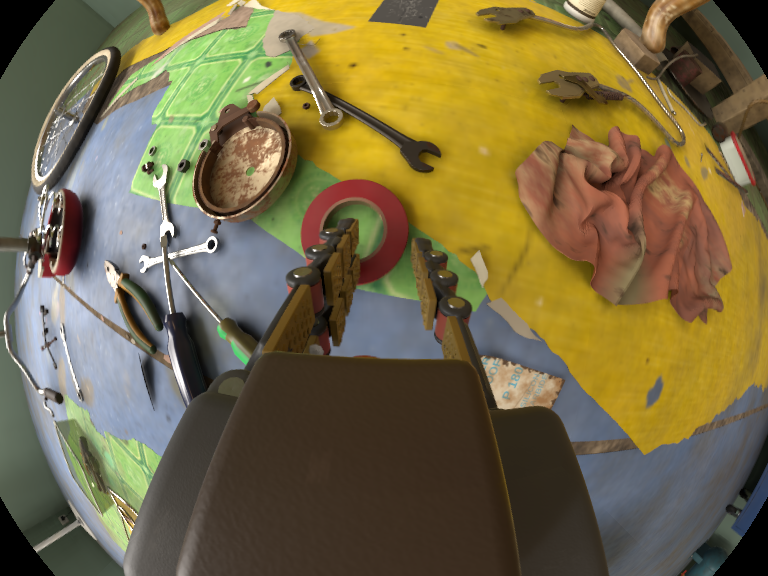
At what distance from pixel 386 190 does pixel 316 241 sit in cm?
6.8

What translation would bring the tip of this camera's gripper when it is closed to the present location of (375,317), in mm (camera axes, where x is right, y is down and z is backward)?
(-7, 41, -39)

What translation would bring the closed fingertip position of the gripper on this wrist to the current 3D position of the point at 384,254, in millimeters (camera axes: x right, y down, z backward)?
(0, -8, -28)

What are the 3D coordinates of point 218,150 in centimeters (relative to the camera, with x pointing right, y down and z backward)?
(-17.0, -14.1, -20.7)

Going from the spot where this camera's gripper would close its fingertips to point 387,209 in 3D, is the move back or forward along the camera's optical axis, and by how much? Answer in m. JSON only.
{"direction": "forward", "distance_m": 0.028}

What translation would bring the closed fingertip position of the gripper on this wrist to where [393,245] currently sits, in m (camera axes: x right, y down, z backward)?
(0.007, -0.015, -0.028)

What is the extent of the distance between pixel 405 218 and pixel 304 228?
80mm

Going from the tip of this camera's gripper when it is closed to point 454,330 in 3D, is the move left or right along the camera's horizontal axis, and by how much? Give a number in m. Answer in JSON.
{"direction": "right", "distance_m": 0.026}

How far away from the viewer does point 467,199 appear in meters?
0.20

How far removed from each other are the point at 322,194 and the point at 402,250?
0.08 metres

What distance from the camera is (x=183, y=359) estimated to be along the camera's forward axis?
195 mm

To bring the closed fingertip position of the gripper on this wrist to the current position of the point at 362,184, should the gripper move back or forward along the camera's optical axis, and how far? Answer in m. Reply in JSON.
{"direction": "forward", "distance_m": 0.030}

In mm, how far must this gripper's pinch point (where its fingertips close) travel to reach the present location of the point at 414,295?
49

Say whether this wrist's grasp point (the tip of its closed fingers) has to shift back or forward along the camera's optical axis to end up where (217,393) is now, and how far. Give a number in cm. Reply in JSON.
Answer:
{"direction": "back", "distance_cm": 11.7}

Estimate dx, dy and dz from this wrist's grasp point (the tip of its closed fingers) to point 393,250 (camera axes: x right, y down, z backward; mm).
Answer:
(7, -11, -28)

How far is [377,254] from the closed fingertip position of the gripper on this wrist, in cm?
3.0

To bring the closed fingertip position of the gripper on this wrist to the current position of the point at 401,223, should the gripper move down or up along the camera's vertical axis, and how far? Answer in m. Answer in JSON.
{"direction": "up", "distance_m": 0.032}

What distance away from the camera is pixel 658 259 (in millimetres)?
170

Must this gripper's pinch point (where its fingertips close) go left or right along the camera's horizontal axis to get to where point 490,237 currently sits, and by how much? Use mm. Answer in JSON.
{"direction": "right", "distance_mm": 86}

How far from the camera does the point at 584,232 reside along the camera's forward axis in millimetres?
191
